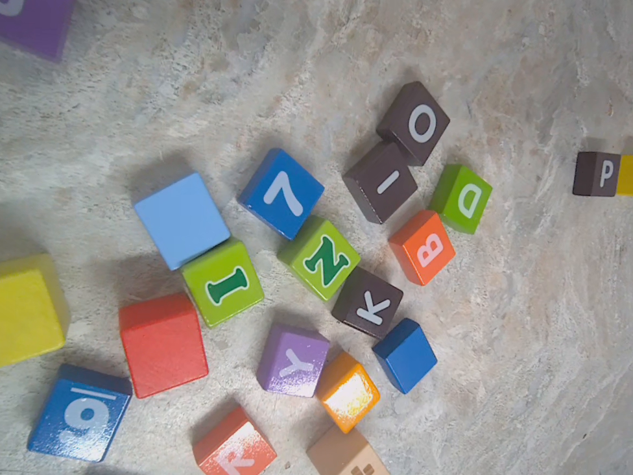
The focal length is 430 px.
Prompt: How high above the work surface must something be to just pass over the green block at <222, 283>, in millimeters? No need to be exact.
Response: Its top is 19 mm up.

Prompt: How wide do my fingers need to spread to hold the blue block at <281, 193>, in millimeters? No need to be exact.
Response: The blue block at <281, 193>: about 31 mm.

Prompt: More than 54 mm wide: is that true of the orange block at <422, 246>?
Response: No

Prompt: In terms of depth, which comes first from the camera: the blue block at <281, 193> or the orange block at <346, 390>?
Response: Should be the blue block.

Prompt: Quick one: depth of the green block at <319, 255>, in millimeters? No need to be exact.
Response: It's roughly 209 mm from the lens.

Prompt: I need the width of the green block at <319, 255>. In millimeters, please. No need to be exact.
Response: That'd be about 31 mm.

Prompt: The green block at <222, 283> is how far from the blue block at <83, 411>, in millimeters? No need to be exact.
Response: Somewhere around 72 mm.

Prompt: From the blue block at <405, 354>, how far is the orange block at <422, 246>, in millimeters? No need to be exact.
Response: roughly 59 mm

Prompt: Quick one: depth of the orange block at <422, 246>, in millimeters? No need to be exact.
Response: The depth is 244 mm.

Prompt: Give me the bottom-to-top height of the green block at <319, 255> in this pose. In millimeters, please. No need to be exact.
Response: It's 19 mm tall.

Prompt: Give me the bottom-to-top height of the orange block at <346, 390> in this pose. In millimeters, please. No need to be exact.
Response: It's 19 mm tall.

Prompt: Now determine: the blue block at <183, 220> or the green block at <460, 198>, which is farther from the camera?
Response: The green block is the more distant one.

